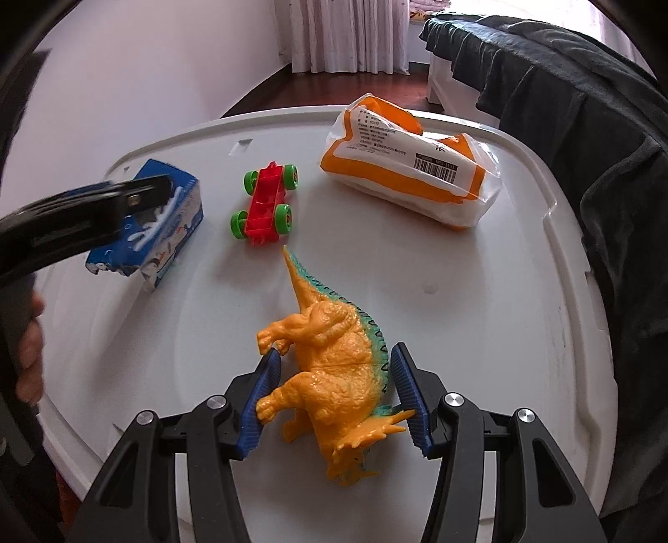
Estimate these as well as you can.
Query: Work out whether the spot at pixel column 207, row 424 or the spot at pixel column 367, row 107 is the more distant one. Answer in a sentence.
Result: It would be the spot at pixel column 367, row 107.
Query: Distance between the spot at pixel column 122, row 271 and the spot at pixel column 207, row 424 please
Tell me briefly.
Result: Best guess: 13.6 cm.
Query: Of the spot at pixel column 122, row 271 and the spot at pixel column 533, row 392, which lies nearer to the camera? Answer in a sentence.
Result: That's the spot at pixel column 533, row 392.
Query: Looking at this photo, what's the depth of the spot at pixel column 333, row 456? Tell me briefly.
Result: Somewhere near 8.0 cm.
Query: Depth of the spot at pixel column 488, row 272 from the viewer? Tell me briefly.
Result: Maybe 14.0 cm.
Query: What depth does the camera see the spot at pixel column 543, row 313 at? Tell me briefly.
Result: About 12.4 cm.
Query: Estimate the true distance between the spot at pixel column 367, row 107 and the spot at pixel column 488, row 272. Tell me briefly.
Result: 14.2 cm or so.
